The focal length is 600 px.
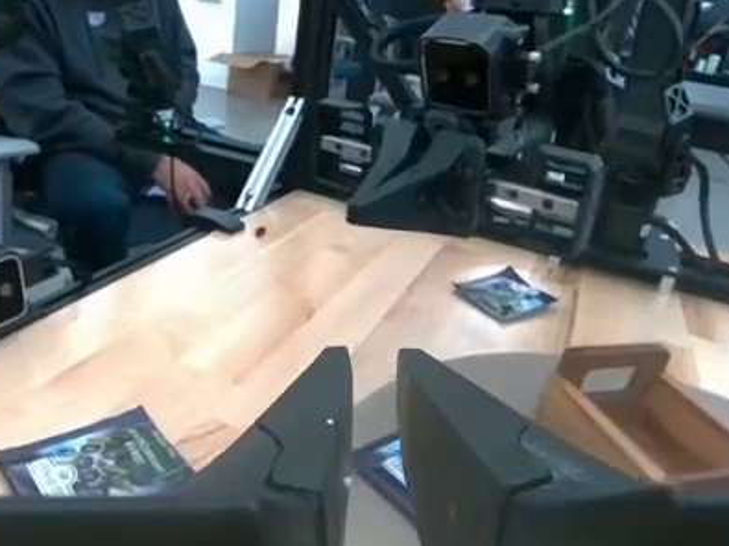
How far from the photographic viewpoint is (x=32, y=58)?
122.6 cm

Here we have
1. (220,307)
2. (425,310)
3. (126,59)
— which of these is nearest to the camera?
(220,307)

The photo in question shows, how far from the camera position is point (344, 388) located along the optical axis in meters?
0.087

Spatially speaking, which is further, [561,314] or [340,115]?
[340,115]

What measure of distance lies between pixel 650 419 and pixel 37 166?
1.361m

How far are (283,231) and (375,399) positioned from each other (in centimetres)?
27.4

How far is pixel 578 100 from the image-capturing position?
0.422m

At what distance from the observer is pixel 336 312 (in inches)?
18.26

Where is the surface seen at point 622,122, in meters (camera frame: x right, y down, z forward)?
(0.236, -0.138, 0.564)

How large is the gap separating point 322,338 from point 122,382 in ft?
0.460

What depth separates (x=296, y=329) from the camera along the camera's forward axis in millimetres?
431

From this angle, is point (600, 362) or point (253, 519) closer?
point (253, 519)

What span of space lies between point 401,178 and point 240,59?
4769 millimetres

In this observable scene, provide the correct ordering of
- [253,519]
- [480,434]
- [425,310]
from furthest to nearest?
[425,310]
[480,434]
[253,519]

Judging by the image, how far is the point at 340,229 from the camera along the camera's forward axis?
2.060 ft

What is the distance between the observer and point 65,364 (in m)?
0.352

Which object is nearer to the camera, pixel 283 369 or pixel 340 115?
pixel 283 369

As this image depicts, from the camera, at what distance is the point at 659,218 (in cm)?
64.3

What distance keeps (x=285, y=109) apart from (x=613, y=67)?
36.3 centimetres

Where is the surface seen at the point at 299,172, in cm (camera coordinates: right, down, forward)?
(-7.8, -12.0, 71.5)

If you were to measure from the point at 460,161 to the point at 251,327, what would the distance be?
0.192 meters

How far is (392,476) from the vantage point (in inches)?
11.94

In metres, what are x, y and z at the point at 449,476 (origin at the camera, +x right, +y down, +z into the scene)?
(0.011, 0.027, 0.080)
